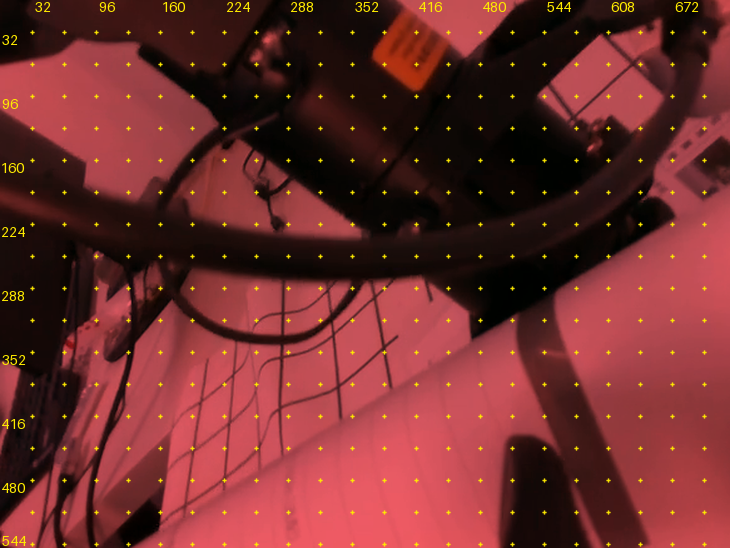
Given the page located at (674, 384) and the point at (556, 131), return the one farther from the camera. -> the point at (556, 131)
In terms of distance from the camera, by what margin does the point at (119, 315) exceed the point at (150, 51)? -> approximately 0.547 metres
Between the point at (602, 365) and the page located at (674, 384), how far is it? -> approximately 0.012 metres
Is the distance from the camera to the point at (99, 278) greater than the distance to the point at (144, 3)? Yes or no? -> yes
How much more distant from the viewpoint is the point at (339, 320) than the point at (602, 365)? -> approximately 0.302 metres
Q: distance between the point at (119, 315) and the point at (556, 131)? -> approximately 0.610 metres
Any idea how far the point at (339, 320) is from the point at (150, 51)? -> approximately 0.262 metres
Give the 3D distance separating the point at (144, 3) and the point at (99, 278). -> approximately 0.762 metres
